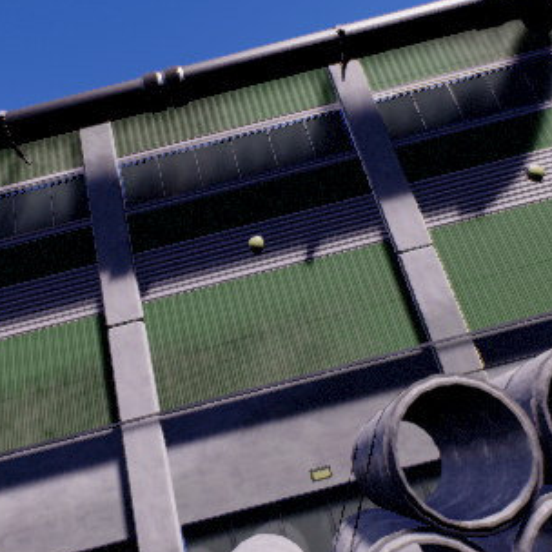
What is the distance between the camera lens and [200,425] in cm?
1473

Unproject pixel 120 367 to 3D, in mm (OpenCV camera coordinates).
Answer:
(-4054, 2306, 15022)

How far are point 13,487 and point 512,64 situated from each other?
18283mm

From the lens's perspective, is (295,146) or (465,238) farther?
(295,146)

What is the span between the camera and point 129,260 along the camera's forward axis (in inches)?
627

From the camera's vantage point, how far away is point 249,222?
16408mm

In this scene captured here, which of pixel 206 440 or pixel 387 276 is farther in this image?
pixel 387 276

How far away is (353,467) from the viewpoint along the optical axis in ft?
43.7

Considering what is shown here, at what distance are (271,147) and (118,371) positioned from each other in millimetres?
7775

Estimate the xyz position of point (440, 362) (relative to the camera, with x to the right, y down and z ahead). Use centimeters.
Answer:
(397, 204, 1483)

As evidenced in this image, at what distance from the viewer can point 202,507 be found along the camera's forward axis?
14147 mm

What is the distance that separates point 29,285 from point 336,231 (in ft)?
28.7

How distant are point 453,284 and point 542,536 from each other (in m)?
6.06

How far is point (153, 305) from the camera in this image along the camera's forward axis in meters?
15.7

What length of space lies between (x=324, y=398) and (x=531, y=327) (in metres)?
5.50

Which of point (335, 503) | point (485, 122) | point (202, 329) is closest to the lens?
point (335, 503)

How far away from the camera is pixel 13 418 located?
1491 centimetres

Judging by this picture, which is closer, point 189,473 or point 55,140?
point 189,473

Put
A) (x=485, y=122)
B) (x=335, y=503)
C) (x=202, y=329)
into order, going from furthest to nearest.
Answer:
(x=485, y=122)
(x=202, y=329)
(x=335, y=503)

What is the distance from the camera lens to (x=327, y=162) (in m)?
16.9

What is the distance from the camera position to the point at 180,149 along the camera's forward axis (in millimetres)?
17274

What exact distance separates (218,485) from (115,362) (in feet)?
13.1

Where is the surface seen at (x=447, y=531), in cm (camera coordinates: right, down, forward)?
(218, 325, 802)
